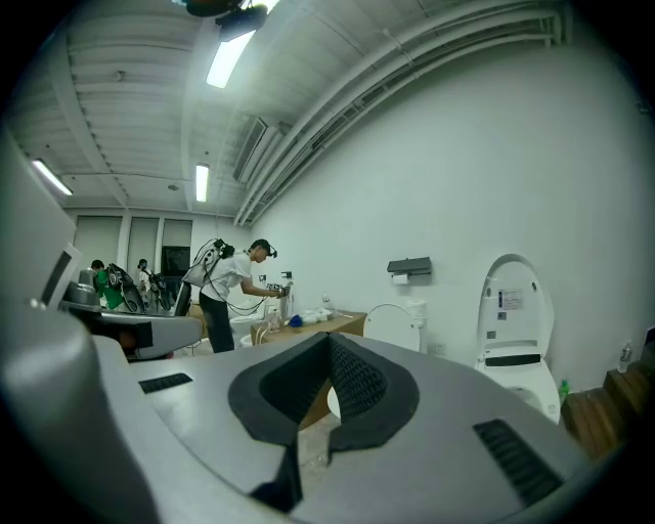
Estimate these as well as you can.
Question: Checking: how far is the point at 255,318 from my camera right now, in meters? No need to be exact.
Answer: It's about 2.09m away.

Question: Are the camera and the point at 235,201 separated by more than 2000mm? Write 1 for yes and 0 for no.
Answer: 1

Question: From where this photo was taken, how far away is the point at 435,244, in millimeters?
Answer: Its depth is about 899mm.

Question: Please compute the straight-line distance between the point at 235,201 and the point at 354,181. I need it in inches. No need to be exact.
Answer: About 123in apart.

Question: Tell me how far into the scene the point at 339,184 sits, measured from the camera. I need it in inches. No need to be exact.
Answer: Approximately 61in.

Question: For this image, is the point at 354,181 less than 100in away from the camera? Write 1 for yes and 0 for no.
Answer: 1

